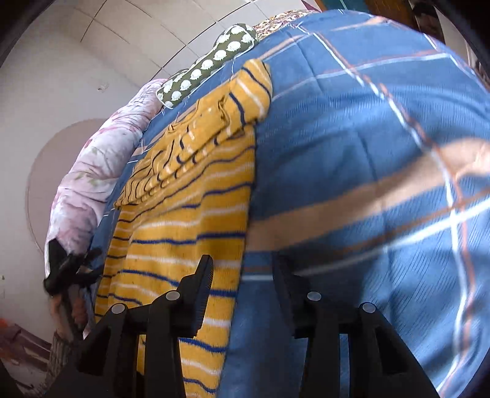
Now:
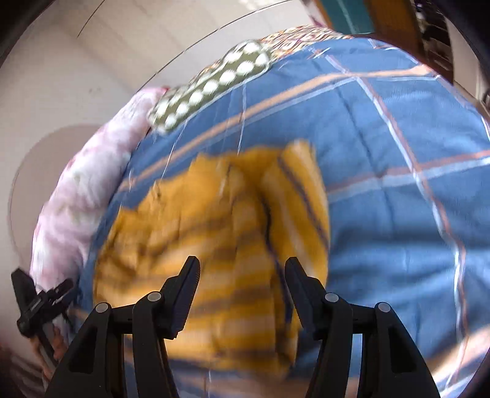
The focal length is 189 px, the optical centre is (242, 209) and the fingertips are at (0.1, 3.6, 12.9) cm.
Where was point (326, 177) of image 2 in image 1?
[278, 87]
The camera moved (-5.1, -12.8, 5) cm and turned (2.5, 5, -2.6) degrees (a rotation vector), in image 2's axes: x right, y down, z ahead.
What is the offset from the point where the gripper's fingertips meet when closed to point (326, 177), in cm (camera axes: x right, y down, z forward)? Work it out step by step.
Same point in image 1: (278, 87)
Lens distortion: too large to triangulate
Depth by eye ≈ 18.7 cm
Right of the camera ≈ 9.1 cm
Down from the camera ≈ -3.5 cm
From the fingertips = (right, down, depth) - fingertips = (9.1, -3.5, 18.7) - (0.1, 3.6, 12.9) = (9.0, -7.1, 5.8) cm
If I closed now, would that point be between the fingertips? no
